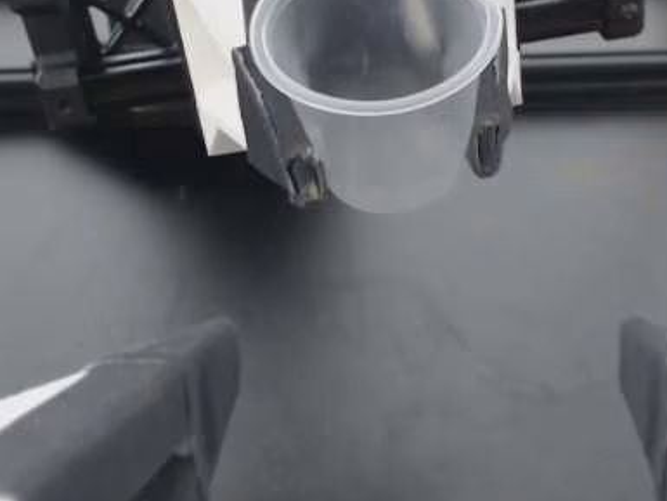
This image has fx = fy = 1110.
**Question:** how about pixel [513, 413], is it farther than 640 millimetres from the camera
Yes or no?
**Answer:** No.

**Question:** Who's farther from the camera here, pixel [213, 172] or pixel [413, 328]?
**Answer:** pixel [213, 172]

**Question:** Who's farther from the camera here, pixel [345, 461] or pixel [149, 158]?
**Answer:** pixel [149, 158]

